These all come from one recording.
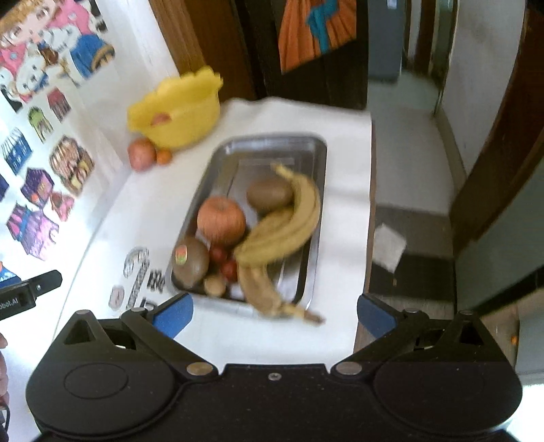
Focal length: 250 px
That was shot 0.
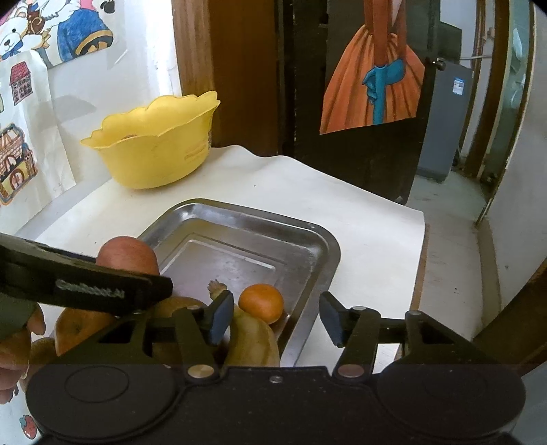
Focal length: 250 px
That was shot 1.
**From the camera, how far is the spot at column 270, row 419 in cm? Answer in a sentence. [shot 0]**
I'd say 4.0 cm.

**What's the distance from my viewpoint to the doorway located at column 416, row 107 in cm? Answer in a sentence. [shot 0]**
The doorway located at column 416, row 107 sits about 138.6 cm away.

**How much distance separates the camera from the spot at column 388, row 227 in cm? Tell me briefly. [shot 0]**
Roughly 101.6 cm.

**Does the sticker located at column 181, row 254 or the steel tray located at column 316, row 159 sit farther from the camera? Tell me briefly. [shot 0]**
the steel tray

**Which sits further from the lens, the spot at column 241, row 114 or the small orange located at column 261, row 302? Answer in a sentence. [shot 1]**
The spot at column 241, row 114 is the more distant one.

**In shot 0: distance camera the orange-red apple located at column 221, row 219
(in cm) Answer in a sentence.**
The camera is 32.3 cm from the orange-red apple located at column 221, row 219.

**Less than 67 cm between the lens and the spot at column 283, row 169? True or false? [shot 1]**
True.

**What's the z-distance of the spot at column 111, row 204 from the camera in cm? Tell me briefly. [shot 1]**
Around 32.5 cm.

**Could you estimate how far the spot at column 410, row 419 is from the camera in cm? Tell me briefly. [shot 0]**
Maybe 3.5 cm.

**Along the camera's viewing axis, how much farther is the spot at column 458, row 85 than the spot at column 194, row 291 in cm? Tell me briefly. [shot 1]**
by 80.1 cm

